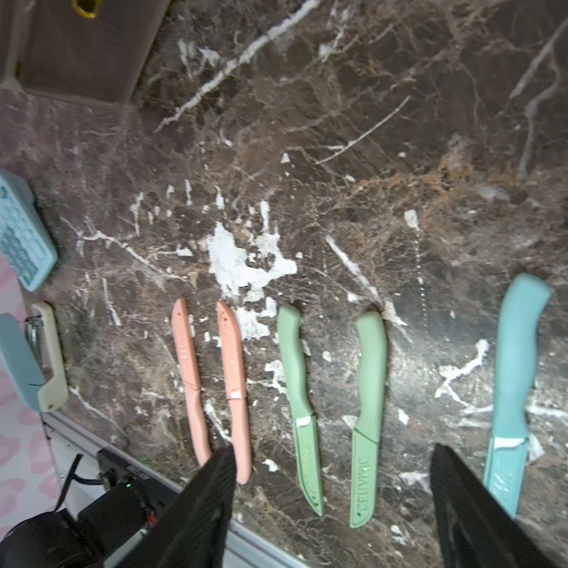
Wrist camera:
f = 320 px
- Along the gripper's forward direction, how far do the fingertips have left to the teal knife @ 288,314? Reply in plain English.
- About 0.138 meters, forward only.
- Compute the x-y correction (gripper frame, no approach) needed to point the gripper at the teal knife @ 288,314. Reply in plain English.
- Move the gripper 0.033 meters left and 0.035 meters down.
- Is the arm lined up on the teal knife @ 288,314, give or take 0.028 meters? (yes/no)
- no
